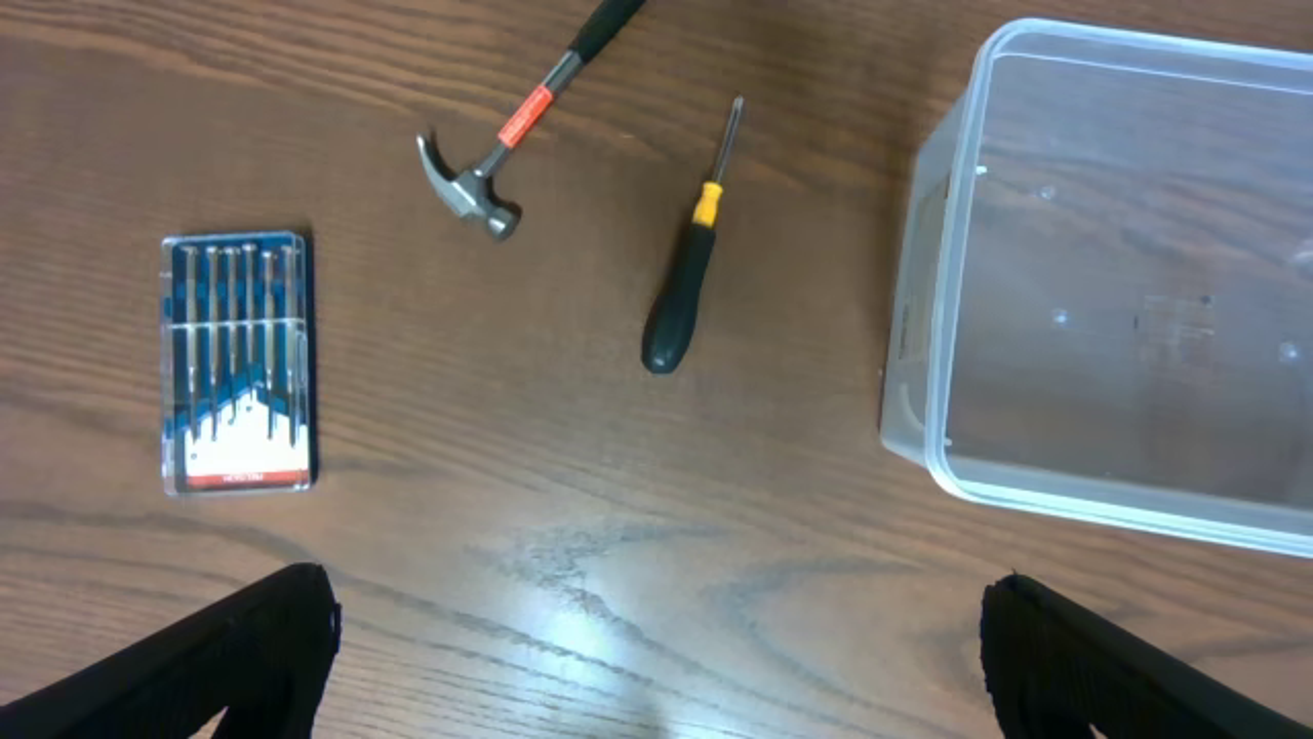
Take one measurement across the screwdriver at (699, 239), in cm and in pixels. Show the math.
Actual size ≈ 14.4 cm
Opposite edges: (656, 372), (742, 113)
Size in pixels = √((742 − 656)² + (372 − 113)²) = 273 px
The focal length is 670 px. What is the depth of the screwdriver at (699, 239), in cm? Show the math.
Depth = focal length × actual size ÷ size in pixels = 670 × 14.4 ÷ 273 = 35.3 cm
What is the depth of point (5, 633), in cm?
33.7
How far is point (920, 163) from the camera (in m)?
0.34
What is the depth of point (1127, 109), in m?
0.29
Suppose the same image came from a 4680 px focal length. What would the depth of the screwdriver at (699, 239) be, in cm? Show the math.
Depth = focal length × actual size ÷ size in pixels = 4680 × 14.4 ÷ 273 = 246.9 cm
